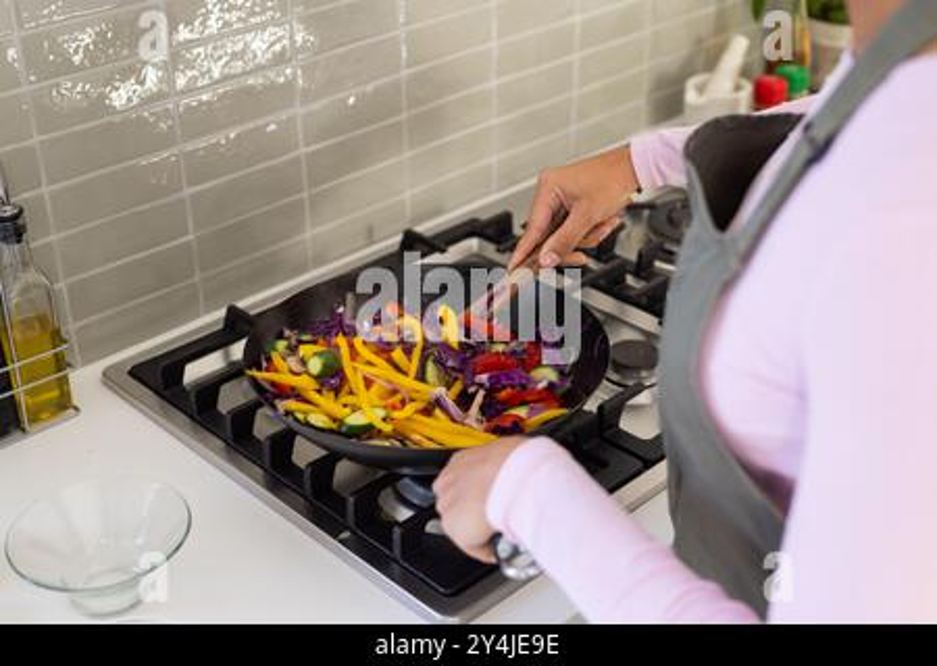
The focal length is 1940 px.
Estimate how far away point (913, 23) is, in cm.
122.5
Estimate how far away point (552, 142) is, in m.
2.21
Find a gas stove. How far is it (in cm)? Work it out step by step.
Pixel: (396, 500)
Opposite edges: (205, 458), (654, 367)
Size in the image = √((654 - 205)² + (458 - 367)²) = 458 px
Actual size ≈ 40.1 cm
Distance from the camera = focal length · actual size / size in the image = 1940 · 40.1 / 458 = 169.9 cm
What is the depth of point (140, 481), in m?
1.63
